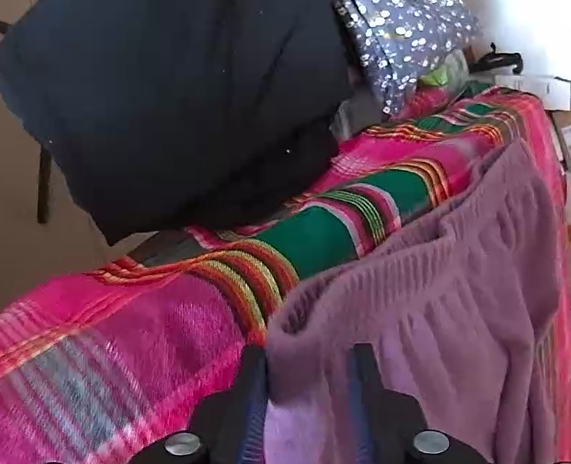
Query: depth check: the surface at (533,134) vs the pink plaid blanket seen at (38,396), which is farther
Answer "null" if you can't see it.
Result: The surface at (533,134).
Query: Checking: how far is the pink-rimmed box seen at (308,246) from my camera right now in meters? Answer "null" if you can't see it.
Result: null
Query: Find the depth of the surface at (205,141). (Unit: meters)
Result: 0.257m.
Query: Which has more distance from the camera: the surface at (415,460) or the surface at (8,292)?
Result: The surface at (8,292).
